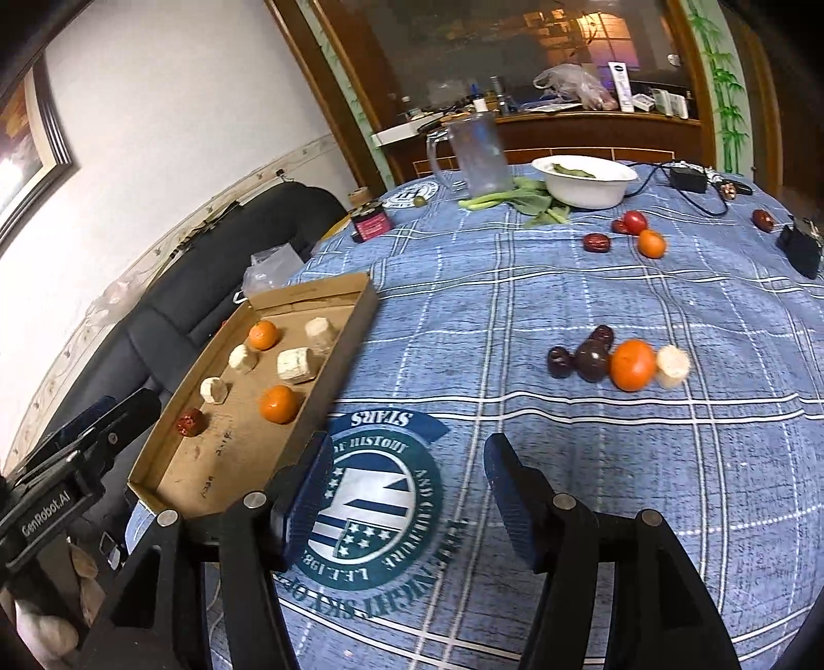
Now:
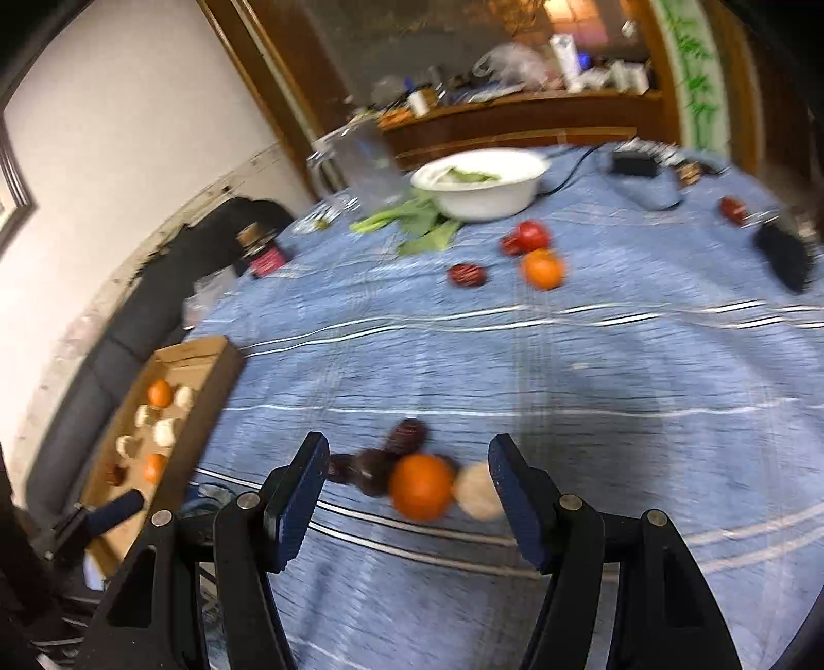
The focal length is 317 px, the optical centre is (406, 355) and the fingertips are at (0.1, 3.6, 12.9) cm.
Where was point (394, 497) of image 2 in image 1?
[615, 375]
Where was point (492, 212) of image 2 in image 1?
[597, 202]
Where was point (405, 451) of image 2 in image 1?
[606, 348]
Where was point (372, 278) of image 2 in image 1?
[516, 237]
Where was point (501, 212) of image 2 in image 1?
[603, 204]
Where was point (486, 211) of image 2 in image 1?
[594, 201]
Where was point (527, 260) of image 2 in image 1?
[639, 236]
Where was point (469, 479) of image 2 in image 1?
[665, 356]
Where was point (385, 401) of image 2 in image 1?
[566, 321]
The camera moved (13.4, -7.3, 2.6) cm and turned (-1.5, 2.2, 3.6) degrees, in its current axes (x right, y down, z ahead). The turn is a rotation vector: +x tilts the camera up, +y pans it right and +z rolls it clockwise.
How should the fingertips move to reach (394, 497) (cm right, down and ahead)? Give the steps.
Match in image 1: (615, 375)
Lens distortion: too large to triangulate
Depth by eye ≈ 14.4 cm
Right of the camera ≈ -0.6 cm
Down from the camera ≈ 6.9 cm
From the fingertips = (right, down, depth) − fingertips = (-0.6, 6.9, 14.4) − (0.1, 3.6, 12.9) = (-0.7, 3.3, 1.5) cm
Between the fingers? no
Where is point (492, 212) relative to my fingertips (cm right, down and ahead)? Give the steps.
Match in image 1: (597, 202)
Lens distortion: too large to triangulate
Depth by eye ≈ 29.4 cm
Right of the camera ≈ 8.8 cm
Down from the camera ≈ -14.8 cm
From the fingertips = (right, down, depth) − fingertips = (8.8, -14.8, 29.4) − (0.1, 3.6, 12.9) = (8.7, -18.4, 16.5) cm
Between the fingers? no
